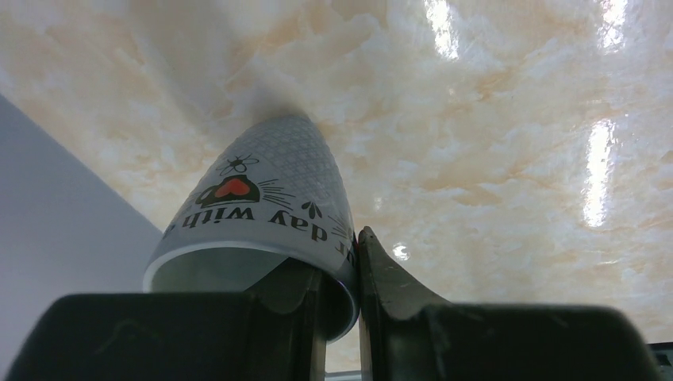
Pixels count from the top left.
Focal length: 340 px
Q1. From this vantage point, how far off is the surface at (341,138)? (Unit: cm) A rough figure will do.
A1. 18 cm

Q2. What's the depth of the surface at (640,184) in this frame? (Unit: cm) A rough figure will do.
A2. 19 cm

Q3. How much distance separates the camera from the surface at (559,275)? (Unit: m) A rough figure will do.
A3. 0.25 m

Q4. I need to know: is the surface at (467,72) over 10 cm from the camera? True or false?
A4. true

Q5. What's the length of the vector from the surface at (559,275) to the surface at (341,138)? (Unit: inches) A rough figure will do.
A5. 8 in

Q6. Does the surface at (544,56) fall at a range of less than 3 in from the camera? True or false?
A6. false

